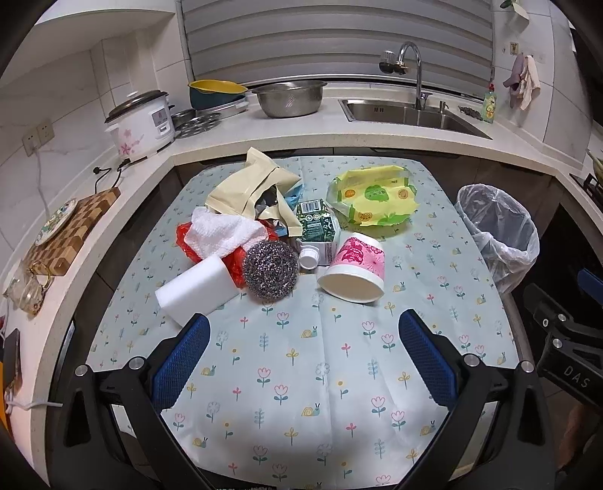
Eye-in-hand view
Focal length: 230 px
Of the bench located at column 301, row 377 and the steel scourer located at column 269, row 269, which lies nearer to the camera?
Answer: bench
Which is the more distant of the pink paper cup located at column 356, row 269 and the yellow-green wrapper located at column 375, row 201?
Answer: yellow-green wrapper
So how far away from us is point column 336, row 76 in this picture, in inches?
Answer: 35.5
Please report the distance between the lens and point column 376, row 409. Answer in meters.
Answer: 0.192
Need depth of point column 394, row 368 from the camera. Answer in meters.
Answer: 0.222
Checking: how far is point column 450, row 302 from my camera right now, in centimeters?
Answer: 26.8
